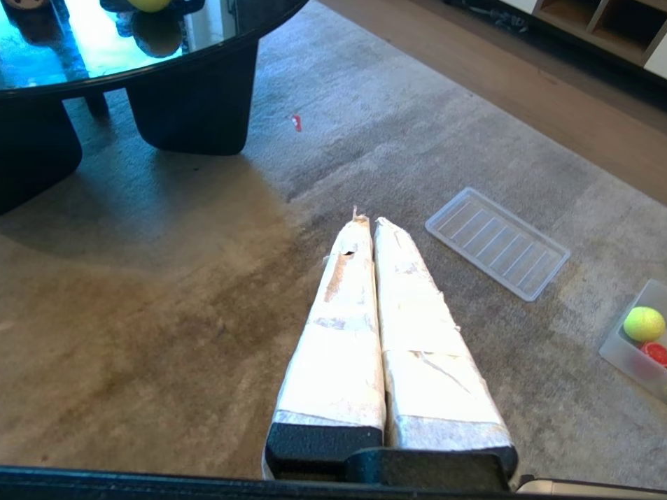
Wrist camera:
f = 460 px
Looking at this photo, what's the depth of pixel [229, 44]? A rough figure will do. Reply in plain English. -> The depth is 571 millimeters.
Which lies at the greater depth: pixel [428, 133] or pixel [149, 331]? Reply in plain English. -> Pixel [428, 133] is farther.
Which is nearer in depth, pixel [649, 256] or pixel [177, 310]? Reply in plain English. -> Going with pixel [177, 310].
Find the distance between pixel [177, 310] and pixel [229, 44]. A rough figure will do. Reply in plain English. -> I get 463 millimeters.
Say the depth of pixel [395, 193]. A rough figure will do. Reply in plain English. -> Roughly 1046 millimeters.
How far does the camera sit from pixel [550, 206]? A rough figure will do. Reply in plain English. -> Looks like 1070 millimeters.
